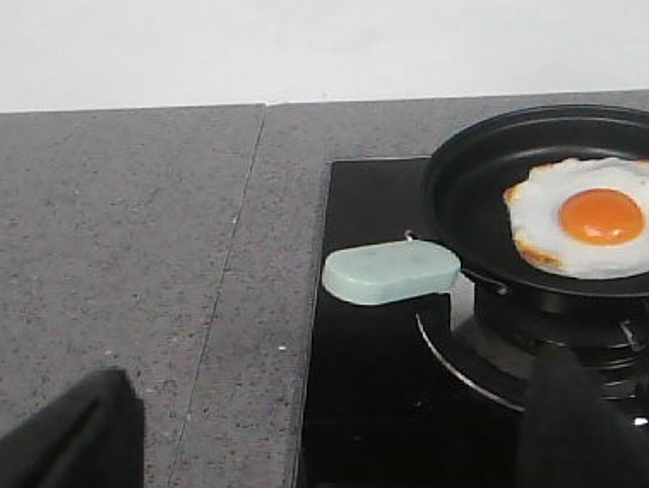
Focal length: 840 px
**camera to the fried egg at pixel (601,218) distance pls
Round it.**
Its depth is about 0.40 m.

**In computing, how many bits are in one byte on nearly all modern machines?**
Eight bits

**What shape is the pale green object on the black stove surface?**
A rounded, elongated oval

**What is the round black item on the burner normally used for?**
Frying food

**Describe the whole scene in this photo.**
A black pan holding a fried egg sits on a black gas stove set into a speckled grey countertop. A pale green piece rests beside the pan, and a plain white wall is behind the counter. Blurry dark gripper fingers show at the bottom of the view.

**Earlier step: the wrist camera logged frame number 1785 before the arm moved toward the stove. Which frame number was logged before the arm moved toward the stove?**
1785

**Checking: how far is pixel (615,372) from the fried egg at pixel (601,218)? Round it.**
Somewhere around 0.08 m.

